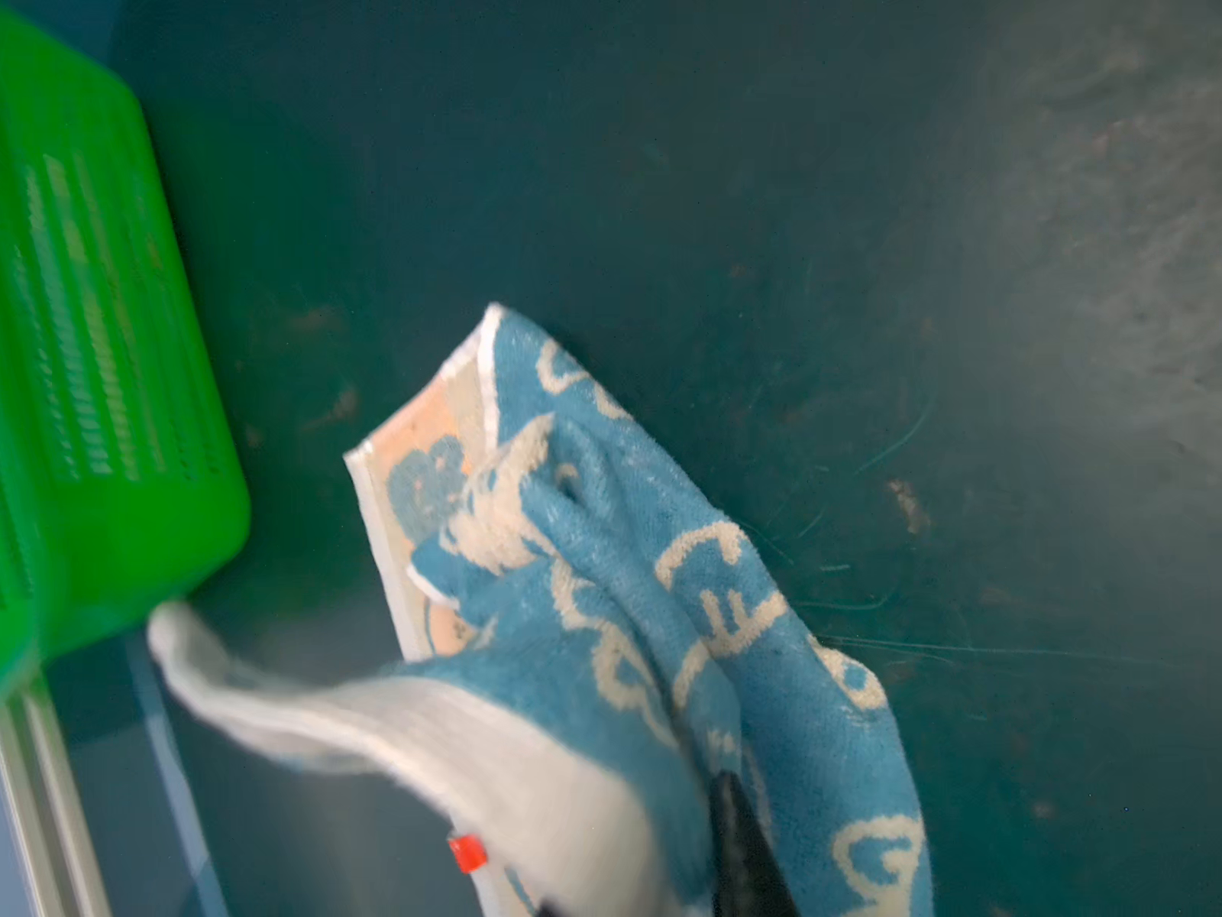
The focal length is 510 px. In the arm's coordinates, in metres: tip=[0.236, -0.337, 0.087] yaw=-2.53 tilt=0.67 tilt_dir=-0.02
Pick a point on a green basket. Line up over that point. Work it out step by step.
Green basket: pixel (91, 488)
Where the gripper would land: (755, 685)
Error right in the image ~ -0.295 m
Error up in the image ~ 0.042 m
Image right, in the arm's axes = (cos(yaw), sin(yaw)) = (cos(-2.53), sin(-2.53)) = (-0.819, -0.574)
Image up, in the arm's axes = (-sin(yaw), cos(yaw)) = (0.574, -0.819)
Move = error right * image right + error up * image up = -0.295 * (-0.819, -0.574) + 0.042 * (0.574, -0.819) = (0.266, 0.135) m
Target = tip + move = (0.236, -0.337) + (0.266, 0.135) = (0.502, -0.202) m
Length of the move = sqrt(0.266**2 + 0.135**2) = 0.298 m
Lined up before moving (within 0.02 m)? 0.298 >= 0.02, so no
